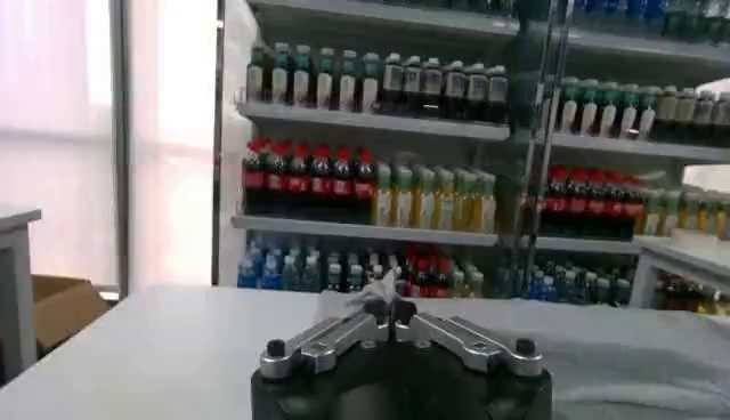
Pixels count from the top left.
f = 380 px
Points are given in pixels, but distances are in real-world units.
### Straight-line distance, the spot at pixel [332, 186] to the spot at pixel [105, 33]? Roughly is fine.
4 ft

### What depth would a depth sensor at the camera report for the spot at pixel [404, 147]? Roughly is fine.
5 ft

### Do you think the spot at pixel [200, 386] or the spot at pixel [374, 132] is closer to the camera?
the spot at pixel [200, 386]

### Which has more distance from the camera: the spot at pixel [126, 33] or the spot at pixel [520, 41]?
the spot at pixel [126, 33]

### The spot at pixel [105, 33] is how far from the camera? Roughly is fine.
5 ft

